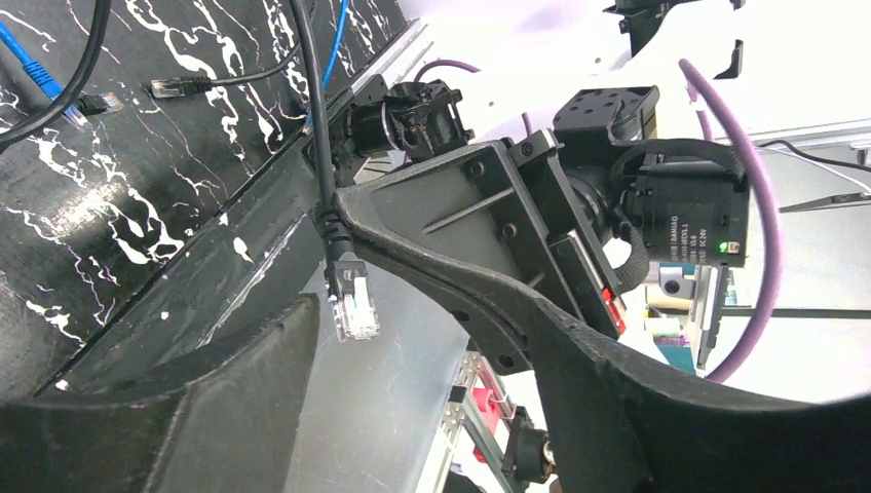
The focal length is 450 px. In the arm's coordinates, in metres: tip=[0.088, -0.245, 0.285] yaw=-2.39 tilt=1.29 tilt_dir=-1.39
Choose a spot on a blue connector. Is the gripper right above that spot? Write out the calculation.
Blue connector: at (34, 69)
Going straight down, the gripper lands at: (38, 292)
Error right in the picture ≈ -0.010 m
Error up in the picture ≈ 0.140 m
Picture right, in the arm's axes = (cos(yaw), sin(yaw)) = (cos(-2.39), sin(-2.39)) = (-0.731, -0.683)
Picture up, in the arm's axes = (-sin(yaw), cos(yaw)) = (0.683, -0.731)
Move = error right × picture right + error up × picture up = -0.010 × (-0.731, -0.683) + 0.140 × (0.683, -0.731) = (0.103, -0.096) m
New position = tip + move = (0.088, -0.245) + (0.103, -0.096) = (0.191, -0.341) m
Distance to move = √(0.103² + (-0.096)²) = 0.141 m
Lined up (within 0.02 m)? 0.141 ≥ 0.02, so no
